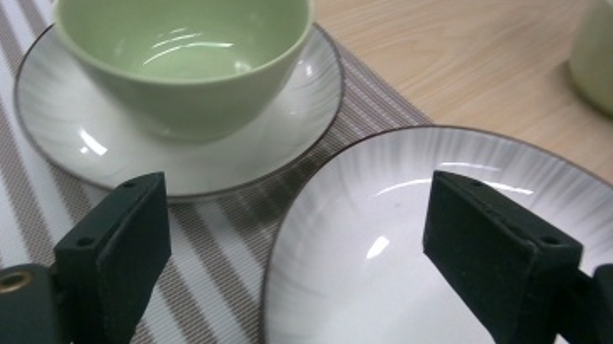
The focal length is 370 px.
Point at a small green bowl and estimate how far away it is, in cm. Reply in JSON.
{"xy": [183, 37], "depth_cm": 23.3}
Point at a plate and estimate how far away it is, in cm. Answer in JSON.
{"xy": [366, 312], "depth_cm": 15.9}
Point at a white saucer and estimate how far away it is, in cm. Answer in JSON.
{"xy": [84, 135], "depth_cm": 21.0}
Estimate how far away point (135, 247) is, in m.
0.073
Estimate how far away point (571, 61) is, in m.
0.262
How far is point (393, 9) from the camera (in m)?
0.319
